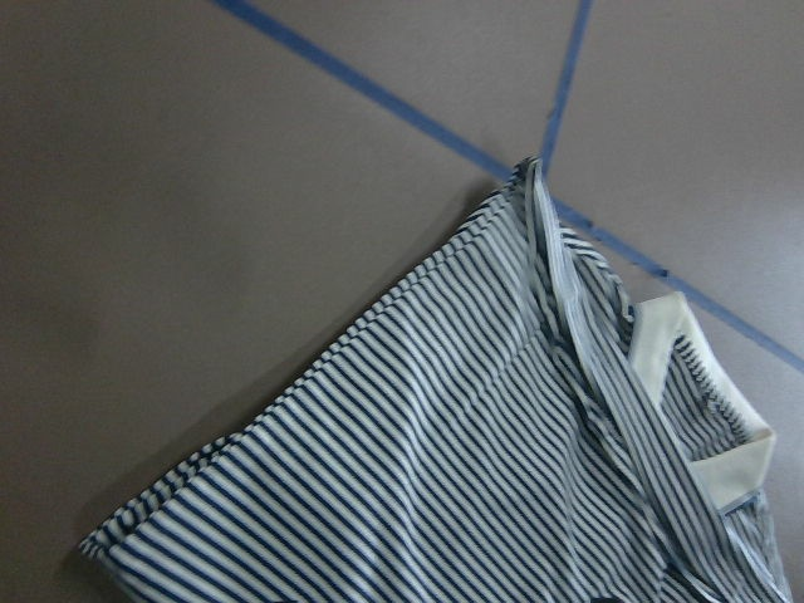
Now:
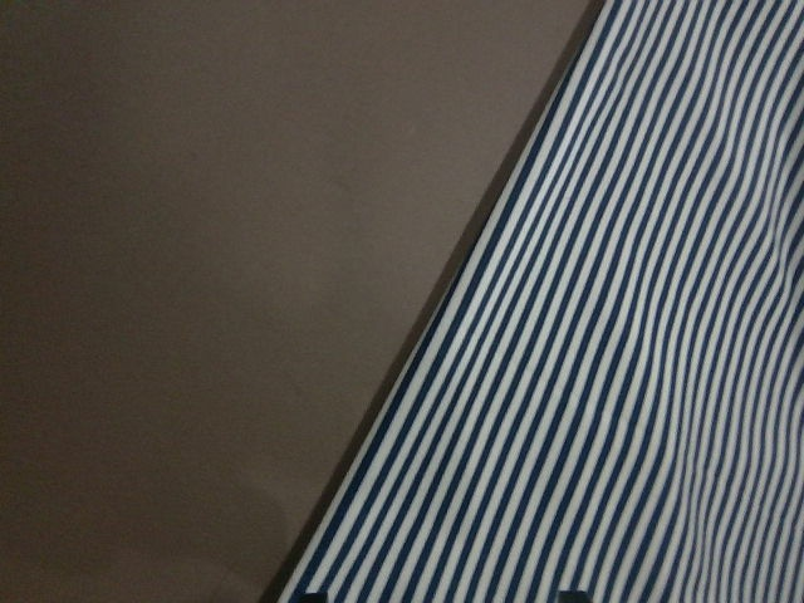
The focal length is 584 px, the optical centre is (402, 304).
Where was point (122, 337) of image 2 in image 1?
out of view
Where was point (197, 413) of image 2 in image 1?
out of view
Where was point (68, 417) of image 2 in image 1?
out of view
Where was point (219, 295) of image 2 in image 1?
out of view
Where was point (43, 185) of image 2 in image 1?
out of view
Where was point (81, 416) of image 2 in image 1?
out of view
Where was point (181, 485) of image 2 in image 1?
out of view
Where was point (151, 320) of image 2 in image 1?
out of view
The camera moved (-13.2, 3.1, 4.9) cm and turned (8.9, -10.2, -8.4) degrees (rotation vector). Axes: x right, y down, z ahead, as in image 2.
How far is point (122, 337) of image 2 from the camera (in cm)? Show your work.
Same point in image 1: out of view, so can't triangulate
Depth: about 16.4 cm
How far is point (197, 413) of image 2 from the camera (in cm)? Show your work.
Same point in image 1: out of view, so can't triangulate
Depth: about 16.8 cm
